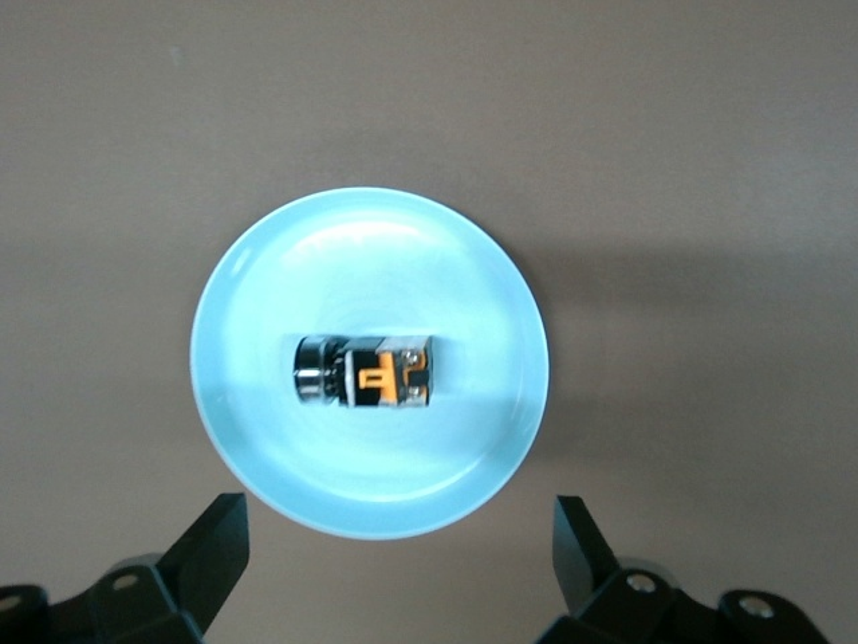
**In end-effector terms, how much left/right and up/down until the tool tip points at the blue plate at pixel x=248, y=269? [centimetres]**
left by 8.5 centimetres; up by 8.3 centimetres

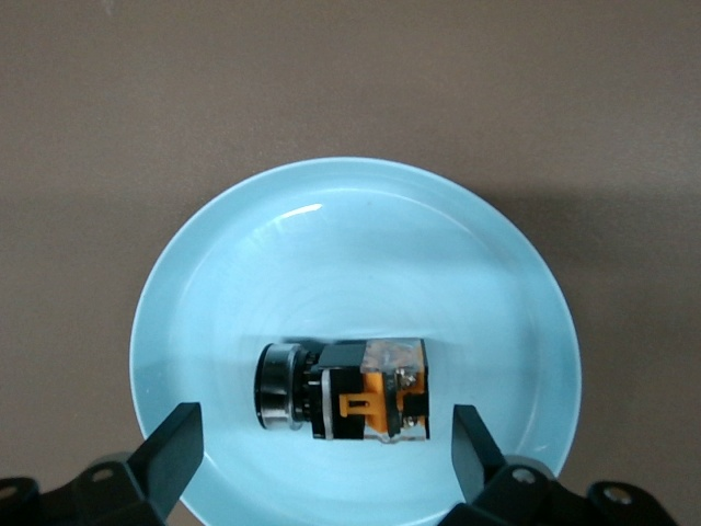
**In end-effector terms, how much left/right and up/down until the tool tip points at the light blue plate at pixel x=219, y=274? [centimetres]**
left by 4.7 centimetres; up by 5.8 centimetres

